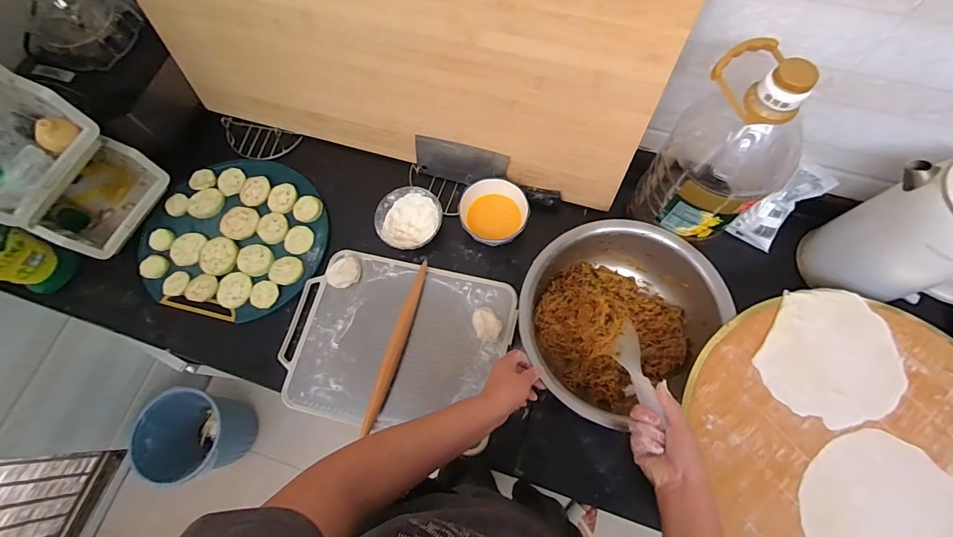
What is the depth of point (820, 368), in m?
0.565
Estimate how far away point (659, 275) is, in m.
0.615
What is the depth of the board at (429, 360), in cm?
70.9
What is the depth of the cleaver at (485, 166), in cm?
77.1
